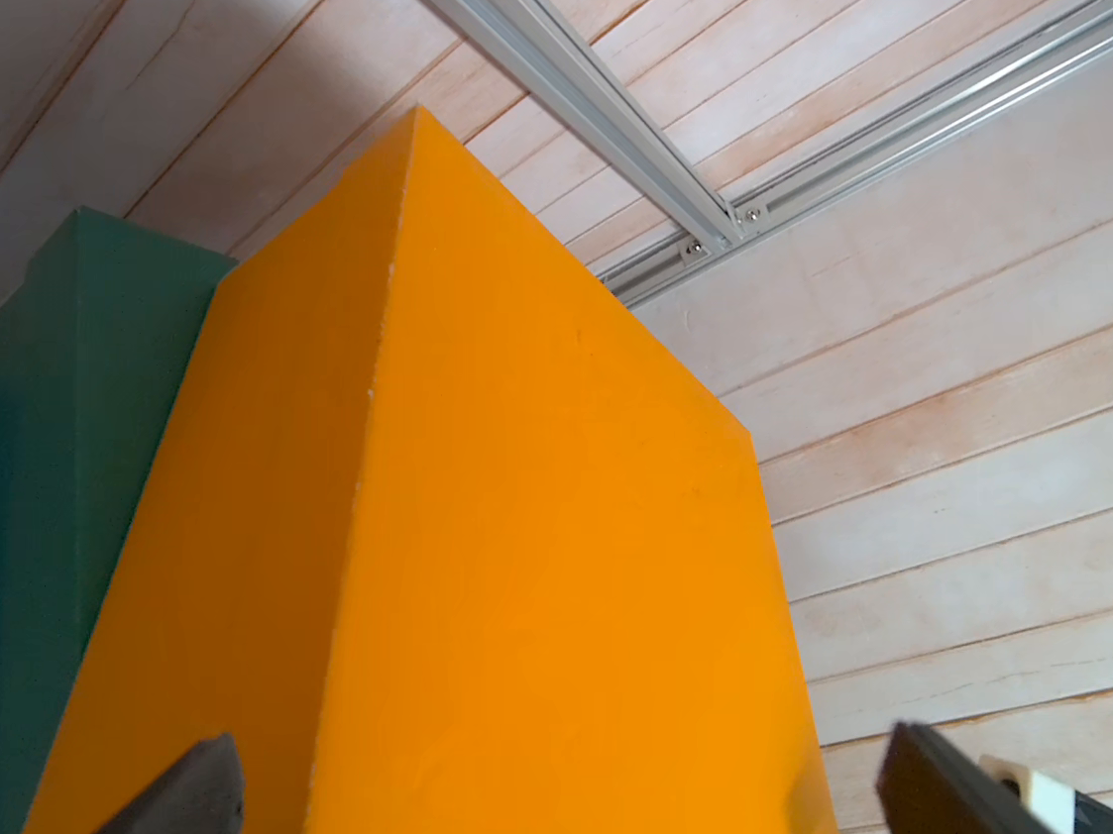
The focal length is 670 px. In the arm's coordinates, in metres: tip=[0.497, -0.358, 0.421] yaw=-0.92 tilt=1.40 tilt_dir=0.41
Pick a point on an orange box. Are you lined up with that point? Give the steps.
Orange box: at (445, 579)
Spot straight below the gripper: (329, 824)
Error right in the picture: about 0.015 m
Error up in the picture: about 0.050 m
Picture right, in the arm's axes = (cos(yaw), sin(yaw)) = (cos(-0.92), sin(-0.92)) = (0.606, -0.796)
Picture up, in the arm's axes = (-sin(yaw), cos(yaw)) = (0.796, 0.606)
Move = error right * picture right + error up * picture up = 0.015 * (0.606, -0.796) + 0.050 * (0.796, 0.606) = (0.049, 0.018) m
New position = tip + move = (0.497, -0.358) + (0.049, 0.018) = (0.546, -0.340) m
Length of the move = sqrt(0.049^2 + 0.018^2) = 0.052 m
Lined up (within 0.02 m)? 0.052 >= 0.02, so no
